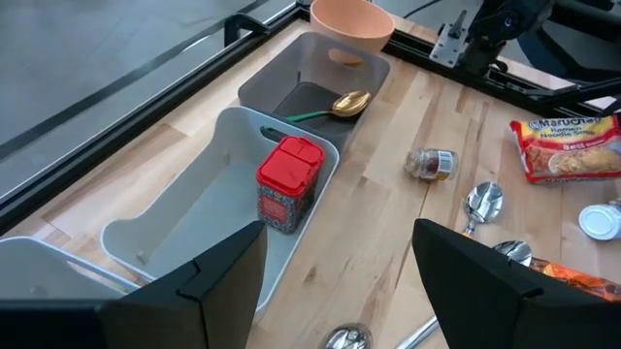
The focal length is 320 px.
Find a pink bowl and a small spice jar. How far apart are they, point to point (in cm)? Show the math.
Pink bowl: pixel (351, 23), depth ≈ 58.9 cm
Small spice jar: pixel (431, 162), depth ≈ 40.7 cm
Gap across the image ≈ 28.2 cm
Depth gap = 58.9 - 40.7 = 18.2 cm
Straight-line distance = sqrt(gap across the image^2 + depth gap^2) = sqrt(28.2^2 + 18.2^2) = 33.6 cm
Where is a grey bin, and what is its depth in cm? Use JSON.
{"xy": [292, 72], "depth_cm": 48.1}
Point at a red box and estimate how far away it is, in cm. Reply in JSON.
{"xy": [289, 182], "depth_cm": 28.5}
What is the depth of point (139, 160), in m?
0.38
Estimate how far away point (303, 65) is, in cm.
49.8
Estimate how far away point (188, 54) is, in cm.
204.4
